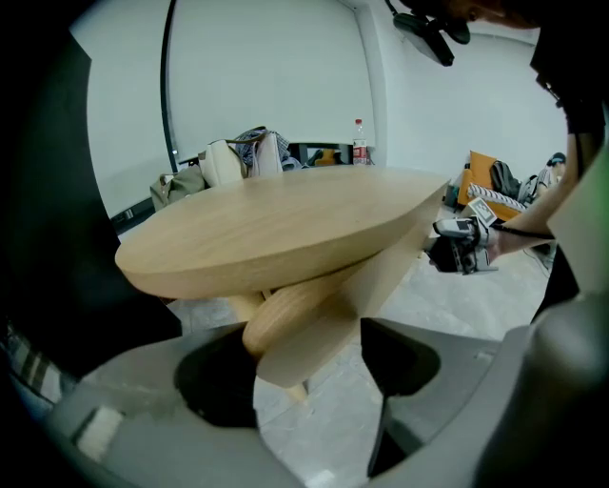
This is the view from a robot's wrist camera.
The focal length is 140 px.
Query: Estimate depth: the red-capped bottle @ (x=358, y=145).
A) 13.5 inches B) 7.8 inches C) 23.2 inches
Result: C) 23.2 inches
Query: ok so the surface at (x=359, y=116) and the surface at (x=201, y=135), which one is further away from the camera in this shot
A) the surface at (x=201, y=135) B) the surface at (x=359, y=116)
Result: B) the surface at (x=359, y=116)
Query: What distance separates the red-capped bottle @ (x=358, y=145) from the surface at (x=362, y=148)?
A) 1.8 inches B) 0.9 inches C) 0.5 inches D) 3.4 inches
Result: B) 0.9 inches
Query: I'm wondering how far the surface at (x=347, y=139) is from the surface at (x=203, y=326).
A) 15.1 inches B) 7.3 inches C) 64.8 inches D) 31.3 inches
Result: C) 64.8 inches
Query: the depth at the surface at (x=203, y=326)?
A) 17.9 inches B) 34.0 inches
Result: A) 17.9 inches
